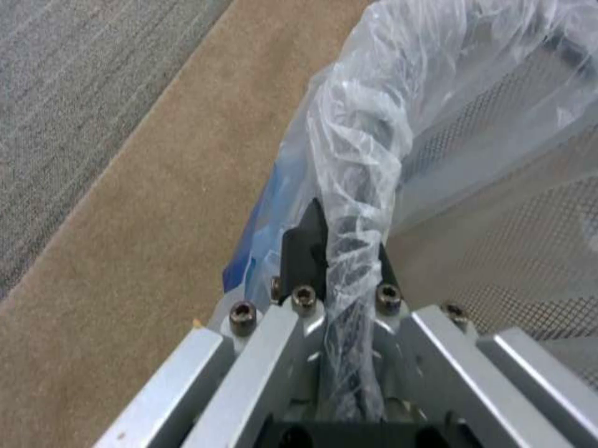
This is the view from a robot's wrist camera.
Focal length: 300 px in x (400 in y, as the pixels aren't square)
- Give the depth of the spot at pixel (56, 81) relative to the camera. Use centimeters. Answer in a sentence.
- The camera sees the spot at pixel (56, 81) at a depth of 51.8 cm.
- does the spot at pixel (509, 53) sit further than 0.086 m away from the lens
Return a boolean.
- True
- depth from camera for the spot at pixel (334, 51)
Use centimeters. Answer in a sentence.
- The spot at pixel (334, 51) has a depth from the camera of 67.4 cm.
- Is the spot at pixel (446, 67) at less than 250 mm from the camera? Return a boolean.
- True
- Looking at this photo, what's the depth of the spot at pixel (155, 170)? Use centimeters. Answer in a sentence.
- From where the picture was taken, the spot at pixel (155, 170) is about 48.0 cm away.
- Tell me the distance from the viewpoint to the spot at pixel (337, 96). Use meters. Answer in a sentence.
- The depth of the spot at pixel (337, 96) is 0.128 m.
